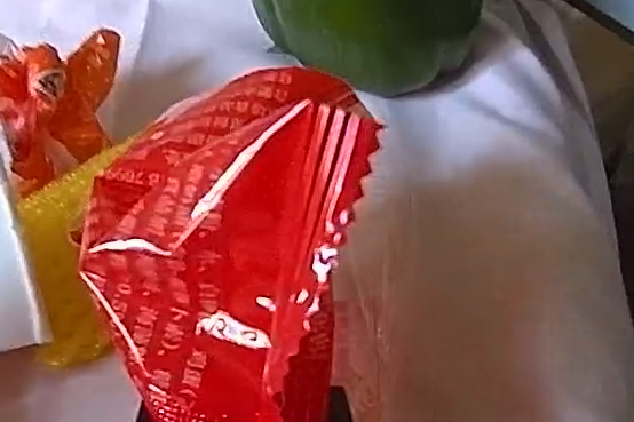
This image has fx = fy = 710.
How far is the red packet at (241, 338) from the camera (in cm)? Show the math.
True size ≈ 3.5 cm
Opposite edges: (106, 318), (331, 352)
Size in the image = √((331 − 106)² + (352 − 318)²) = 228 px
Distance = focal length × true size / size in the image = 710 × 3.5 / 228 = 10.9 cm
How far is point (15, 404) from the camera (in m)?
0.18
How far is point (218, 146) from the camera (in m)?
0.11
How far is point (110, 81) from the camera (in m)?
0.22
